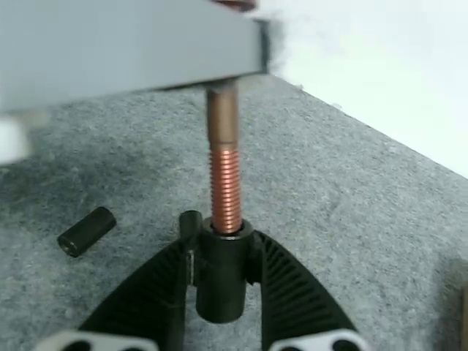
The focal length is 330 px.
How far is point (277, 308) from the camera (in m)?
0.088
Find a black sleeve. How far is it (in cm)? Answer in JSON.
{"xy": [221, 286], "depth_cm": 11.9}
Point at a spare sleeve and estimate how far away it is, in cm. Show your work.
Location: (86, 231)
Edges: (79, 220), (95, 242)
Apparent size = sqrt((95 - 79)^2 + (242 - 220)^2) = 27 px
Real size: about 1.8 cm
Distance = focal length * real size / apparent size = 330 * 1.8 / 27 = 22.0 cm
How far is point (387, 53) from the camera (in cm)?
40.6
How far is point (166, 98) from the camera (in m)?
0.385
